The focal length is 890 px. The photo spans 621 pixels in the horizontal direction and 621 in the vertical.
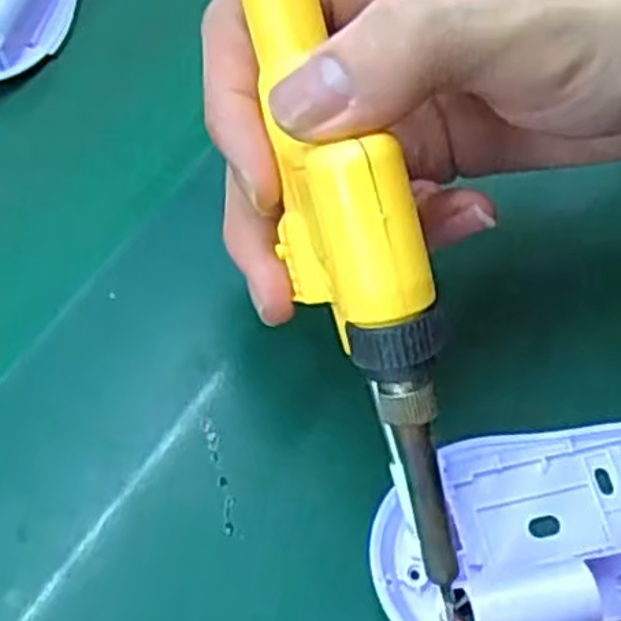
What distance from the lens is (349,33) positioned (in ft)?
0.566

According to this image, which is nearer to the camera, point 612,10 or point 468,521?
point 612,10

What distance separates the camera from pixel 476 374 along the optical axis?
0.847ft

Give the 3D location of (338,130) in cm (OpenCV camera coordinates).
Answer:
(0.5, -3.5, 17.5)

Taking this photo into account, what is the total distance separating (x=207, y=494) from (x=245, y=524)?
0.044 feet

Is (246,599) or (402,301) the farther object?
(246,599)

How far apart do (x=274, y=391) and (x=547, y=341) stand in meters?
0.083

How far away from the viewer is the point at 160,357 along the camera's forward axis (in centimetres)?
25.5

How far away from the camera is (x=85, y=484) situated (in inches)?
9.35

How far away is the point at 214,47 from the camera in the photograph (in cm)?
20.2

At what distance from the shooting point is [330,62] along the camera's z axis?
0.571 feet

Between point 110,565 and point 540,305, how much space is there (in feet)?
0.476

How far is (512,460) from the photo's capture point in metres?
0.246

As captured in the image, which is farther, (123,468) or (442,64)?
(123,468)

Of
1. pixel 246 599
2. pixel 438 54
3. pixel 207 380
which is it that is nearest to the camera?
pixel 438 54

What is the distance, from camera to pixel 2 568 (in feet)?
0.740

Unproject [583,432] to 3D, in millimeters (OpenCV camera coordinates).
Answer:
(77, 34, 249)

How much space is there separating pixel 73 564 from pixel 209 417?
5.3cm

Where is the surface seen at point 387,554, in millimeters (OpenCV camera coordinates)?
(20, 64, 229)

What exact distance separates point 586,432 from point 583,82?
10.6cm

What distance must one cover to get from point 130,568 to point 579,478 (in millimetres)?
124

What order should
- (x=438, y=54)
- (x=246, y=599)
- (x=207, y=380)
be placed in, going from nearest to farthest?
(x=438, y=54)
(x=246, y=599)
(x=207, y=380)

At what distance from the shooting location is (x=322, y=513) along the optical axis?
24.0cm
